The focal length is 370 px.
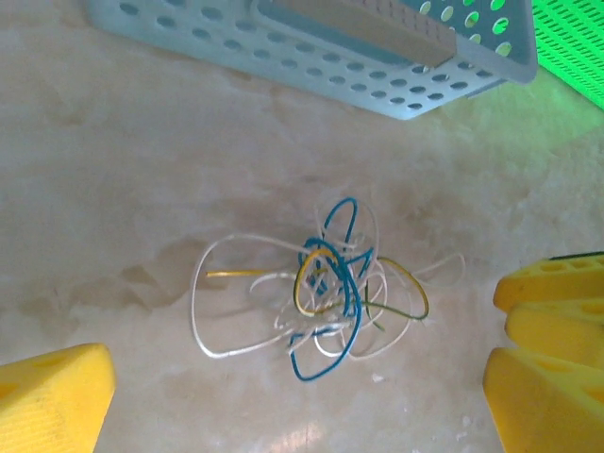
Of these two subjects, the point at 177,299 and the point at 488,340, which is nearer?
the point at 177,299

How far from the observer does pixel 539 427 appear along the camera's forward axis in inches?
2.97

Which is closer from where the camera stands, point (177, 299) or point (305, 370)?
point (177, 299)

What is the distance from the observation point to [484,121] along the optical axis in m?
0.30

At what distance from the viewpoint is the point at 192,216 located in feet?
0.56

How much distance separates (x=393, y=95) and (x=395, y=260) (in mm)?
98

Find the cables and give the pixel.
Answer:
[326, 288]

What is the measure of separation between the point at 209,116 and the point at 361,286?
0.12 metres

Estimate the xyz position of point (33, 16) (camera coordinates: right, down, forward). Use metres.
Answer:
(-0.108, -0.088, 0.152)

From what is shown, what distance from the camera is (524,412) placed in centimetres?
8.0

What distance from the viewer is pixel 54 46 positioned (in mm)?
154

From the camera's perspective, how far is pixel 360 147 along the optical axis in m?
0.23

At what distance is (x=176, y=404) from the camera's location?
0.514 feet

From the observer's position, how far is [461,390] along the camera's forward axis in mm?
243

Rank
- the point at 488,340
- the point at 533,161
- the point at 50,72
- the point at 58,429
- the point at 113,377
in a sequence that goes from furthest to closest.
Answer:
the point at 533,161
the point at 488,340
the point at 50,72
the point at 113,377
the point at 58,429

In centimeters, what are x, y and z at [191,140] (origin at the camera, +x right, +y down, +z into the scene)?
(-5.0, -4.3, 17.7)

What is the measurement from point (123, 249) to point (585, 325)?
0.585 ft

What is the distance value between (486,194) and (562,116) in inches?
6.81
